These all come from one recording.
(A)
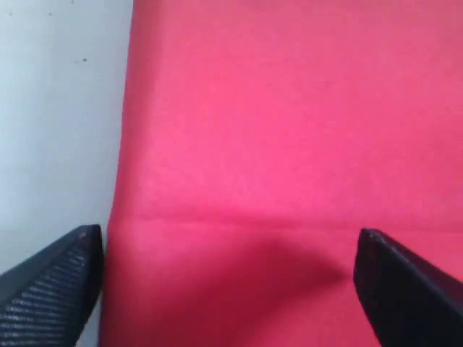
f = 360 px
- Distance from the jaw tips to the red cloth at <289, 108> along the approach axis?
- 3.9 centimeters.
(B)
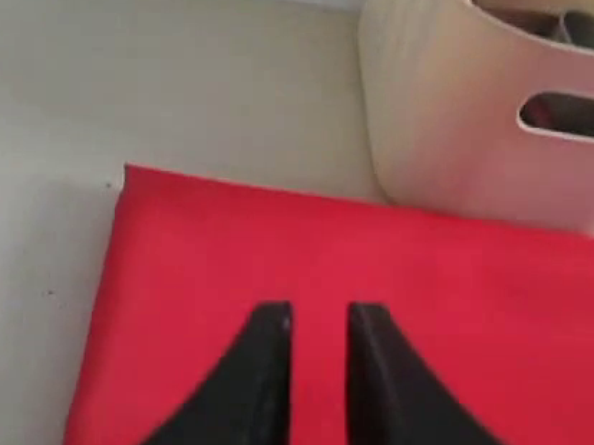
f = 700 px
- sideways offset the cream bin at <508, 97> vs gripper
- Right 8.6 centimeters.
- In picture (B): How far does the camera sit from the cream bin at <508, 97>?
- 32.8 centimeters.
